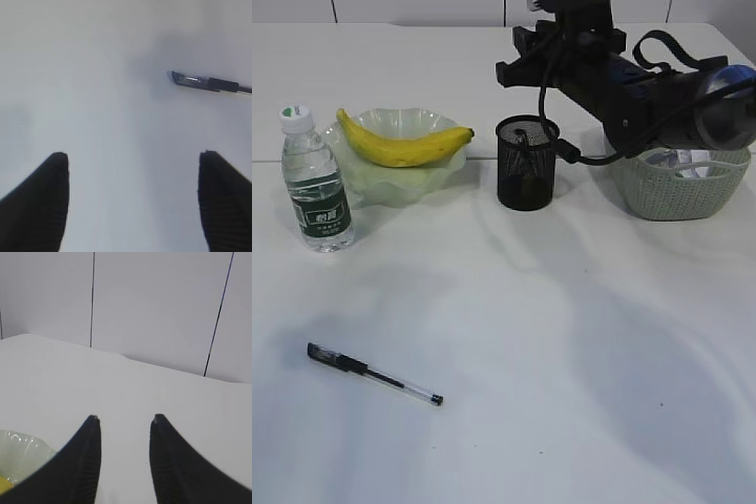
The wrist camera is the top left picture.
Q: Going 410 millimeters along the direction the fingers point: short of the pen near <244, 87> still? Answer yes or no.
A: no
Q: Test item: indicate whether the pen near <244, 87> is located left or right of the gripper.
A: In the photo, the pen near <244, 87> is found to the right of the gripper.
